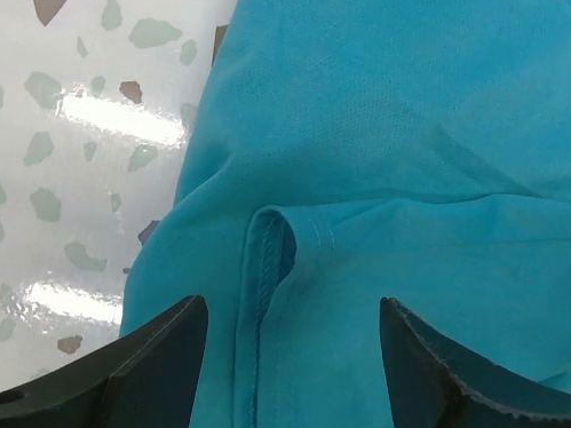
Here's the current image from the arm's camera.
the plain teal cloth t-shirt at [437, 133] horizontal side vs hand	Right
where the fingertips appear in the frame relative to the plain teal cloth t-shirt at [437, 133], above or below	Below
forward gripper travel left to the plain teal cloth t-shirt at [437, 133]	7.1 centimetres
